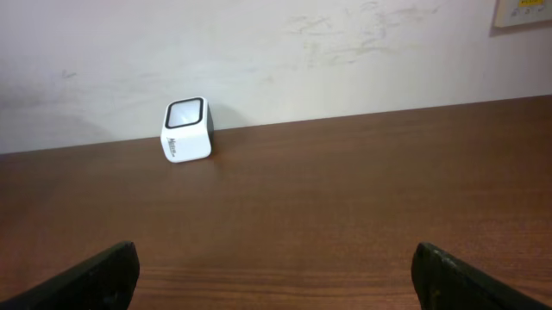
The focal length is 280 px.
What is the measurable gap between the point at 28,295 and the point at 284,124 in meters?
0.583

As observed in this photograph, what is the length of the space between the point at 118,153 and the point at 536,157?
767mm

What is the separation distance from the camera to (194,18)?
0.553 meters

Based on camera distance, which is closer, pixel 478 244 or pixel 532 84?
pixel 478 244

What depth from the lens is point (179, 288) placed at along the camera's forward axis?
11.64 inches

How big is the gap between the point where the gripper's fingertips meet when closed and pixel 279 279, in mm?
213

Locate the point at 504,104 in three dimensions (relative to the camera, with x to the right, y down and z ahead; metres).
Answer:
(0.452, -0.097, 0.543)

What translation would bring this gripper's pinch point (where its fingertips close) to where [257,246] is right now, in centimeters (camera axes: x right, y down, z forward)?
(-1.9, 7.5, 23.5)

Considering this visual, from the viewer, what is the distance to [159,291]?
0.297 m

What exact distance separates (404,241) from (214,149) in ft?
1.298

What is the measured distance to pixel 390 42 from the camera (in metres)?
0.540

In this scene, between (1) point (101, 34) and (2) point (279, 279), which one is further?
(1) point (101, 34)

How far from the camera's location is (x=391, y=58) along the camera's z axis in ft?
1.817

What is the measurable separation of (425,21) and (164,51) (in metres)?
0.520

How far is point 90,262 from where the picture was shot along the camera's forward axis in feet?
0.248

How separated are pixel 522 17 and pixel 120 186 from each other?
0.782m

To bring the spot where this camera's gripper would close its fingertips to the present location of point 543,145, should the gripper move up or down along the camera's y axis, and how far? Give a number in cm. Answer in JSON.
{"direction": "up", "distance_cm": 4.8}

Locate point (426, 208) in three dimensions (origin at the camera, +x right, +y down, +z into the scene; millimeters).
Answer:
(185, 67, 337)

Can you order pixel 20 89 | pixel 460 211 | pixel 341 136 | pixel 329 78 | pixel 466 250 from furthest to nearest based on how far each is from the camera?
pixel 20 89 > pixel 329 78 > pixel 341 136 > pixel 460 211 > pixel 466 250

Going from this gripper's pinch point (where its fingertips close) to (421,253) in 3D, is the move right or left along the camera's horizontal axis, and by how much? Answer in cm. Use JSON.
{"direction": "right", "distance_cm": 4.8}

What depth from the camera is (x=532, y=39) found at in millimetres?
514

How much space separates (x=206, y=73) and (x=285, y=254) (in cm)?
43.8

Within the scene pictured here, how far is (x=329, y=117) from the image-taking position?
24.58 inches

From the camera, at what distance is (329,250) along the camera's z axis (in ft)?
1.009

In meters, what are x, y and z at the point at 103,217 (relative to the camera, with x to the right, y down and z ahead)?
(-0.266, 0.099, 0.433)

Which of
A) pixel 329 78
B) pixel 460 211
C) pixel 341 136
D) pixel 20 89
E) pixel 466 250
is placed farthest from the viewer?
pixel 20 89

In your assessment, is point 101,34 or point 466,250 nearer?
point 466,250
